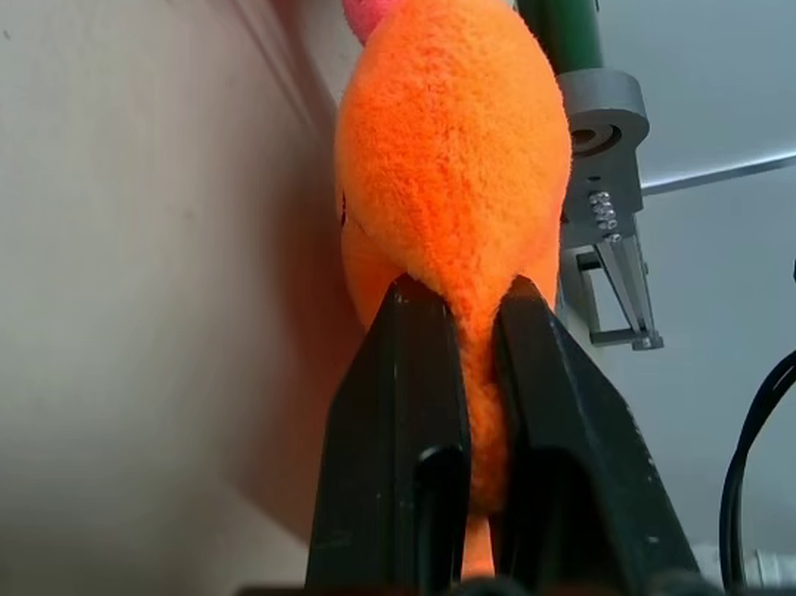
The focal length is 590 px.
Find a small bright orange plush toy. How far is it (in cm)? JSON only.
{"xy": [454, 139], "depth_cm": 8.2}
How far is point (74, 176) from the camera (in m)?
0.078
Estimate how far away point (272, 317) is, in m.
0.113
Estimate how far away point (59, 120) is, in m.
0.078
